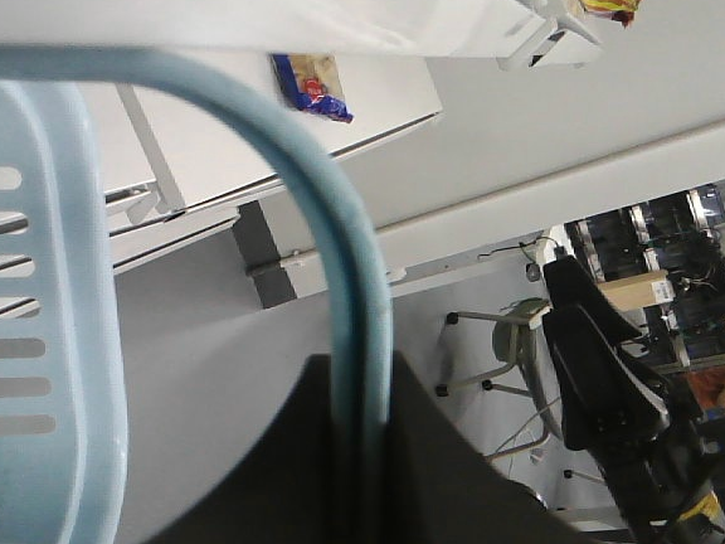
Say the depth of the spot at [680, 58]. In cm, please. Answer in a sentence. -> The camera is separated from the spot at [680, 58] by 122.7 cm.
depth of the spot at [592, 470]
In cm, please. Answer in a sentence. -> The distance from the camera to the spot at [592, 470] is 39.0 cm.
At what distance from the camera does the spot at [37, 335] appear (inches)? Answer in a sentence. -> The spot at [37, 335] appears at a camera distance of 9.7 in.
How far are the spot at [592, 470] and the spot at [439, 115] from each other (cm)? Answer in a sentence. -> A string stretched from the spot at [592, 470] to the spot at [439, 115] would measure 94.7 cm.
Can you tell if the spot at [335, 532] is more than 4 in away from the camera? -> No
